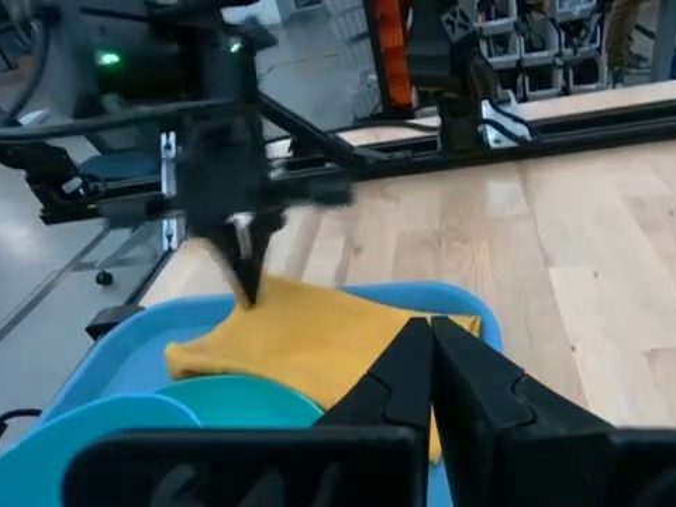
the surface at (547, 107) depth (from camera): 0.632 metres
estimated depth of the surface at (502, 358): 0.078 metres
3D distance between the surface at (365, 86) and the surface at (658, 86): 2.165 metres
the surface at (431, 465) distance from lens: 0.277 metres
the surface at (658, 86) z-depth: 0.594 metres
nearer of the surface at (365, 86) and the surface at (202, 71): The surface at (202, 71)
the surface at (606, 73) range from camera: 1.843 metres
